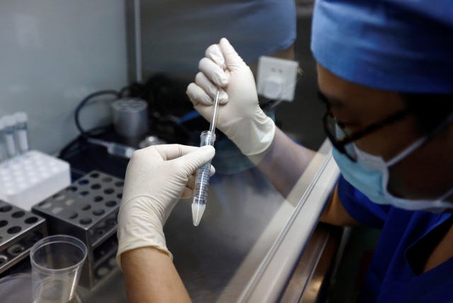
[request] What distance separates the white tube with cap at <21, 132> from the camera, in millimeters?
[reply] 1037 millimeters
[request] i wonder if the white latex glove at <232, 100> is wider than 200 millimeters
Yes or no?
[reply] no
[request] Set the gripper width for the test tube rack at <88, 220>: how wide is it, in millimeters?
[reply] 100 millimeters
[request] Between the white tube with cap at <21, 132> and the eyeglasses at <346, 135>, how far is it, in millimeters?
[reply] 606 millimeters
